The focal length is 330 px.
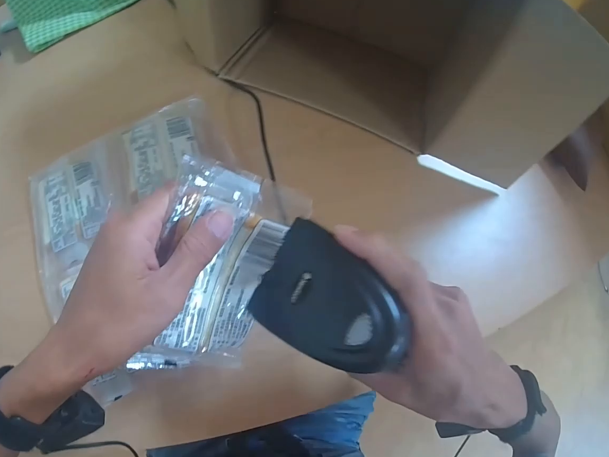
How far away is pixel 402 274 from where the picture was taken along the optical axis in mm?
157

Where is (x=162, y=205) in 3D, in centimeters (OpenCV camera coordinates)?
(-7.9, -1.4, 17.1)

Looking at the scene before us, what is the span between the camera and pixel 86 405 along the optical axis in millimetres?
174

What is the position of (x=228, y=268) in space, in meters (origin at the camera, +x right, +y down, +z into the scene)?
(-0.052, 0.027, 0.215)

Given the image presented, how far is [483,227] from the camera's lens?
0.377 metres

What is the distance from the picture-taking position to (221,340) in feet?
0.731

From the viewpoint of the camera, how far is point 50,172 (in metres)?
0.304

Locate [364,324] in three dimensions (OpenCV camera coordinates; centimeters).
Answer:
(3.1, 4.7, 15.6)

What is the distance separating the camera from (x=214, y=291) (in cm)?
21.4

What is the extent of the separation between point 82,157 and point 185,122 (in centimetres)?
13.4

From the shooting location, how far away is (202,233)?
0.182 metres

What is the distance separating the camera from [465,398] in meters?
0.165

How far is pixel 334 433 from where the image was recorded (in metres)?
0.452
